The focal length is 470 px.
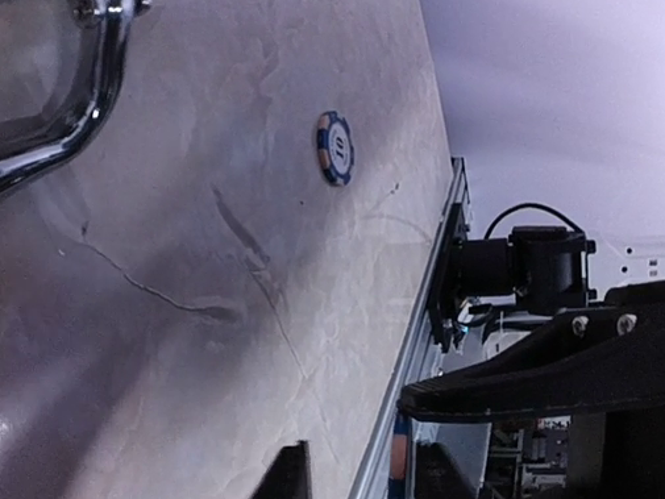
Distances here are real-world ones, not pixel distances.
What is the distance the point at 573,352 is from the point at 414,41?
15.36 inches

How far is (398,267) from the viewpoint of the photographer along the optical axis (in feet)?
1.10

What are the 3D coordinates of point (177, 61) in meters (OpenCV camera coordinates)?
(-0.050, -0.059, 0.133)

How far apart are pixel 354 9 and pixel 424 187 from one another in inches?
7.38

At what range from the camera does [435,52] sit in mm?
544

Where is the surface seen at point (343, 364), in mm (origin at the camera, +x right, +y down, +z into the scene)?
(5, 60, 237)

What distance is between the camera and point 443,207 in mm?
502

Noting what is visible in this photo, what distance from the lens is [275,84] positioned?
7.41 inches

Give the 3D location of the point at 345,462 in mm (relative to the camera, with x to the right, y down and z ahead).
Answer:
(6, 116, 235)

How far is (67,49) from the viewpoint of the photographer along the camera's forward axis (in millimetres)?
95

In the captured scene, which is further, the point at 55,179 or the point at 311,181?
the point at 311,181

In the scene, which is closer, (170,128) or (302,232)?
(170,128)

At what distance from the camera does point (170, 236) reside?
0.13 m

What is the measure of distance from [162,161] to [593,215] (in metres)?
0.66

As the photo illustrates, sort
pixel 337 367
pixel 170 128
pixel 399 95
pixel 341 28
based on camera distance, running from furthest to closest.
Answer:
pixel 399 95, pixel 341 28, pixel 337 367, pixel 170 128

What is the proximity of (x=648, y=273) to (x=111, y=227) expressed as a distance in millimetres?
476

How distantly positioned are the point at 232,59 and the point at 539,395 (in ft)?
0.48

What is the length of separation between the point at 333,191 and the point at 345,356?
86 millimetres

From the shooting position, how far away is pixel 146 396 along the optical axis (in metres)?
0.12

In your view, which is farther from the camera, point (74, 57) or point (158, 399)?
point (158, 399)

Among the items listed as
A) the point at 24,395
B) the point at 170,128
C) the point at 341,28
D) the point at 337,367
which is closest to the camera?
the point at 24,395

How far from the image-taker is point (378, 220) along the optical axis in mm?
301

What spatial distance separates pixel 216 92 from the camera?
0.497ft
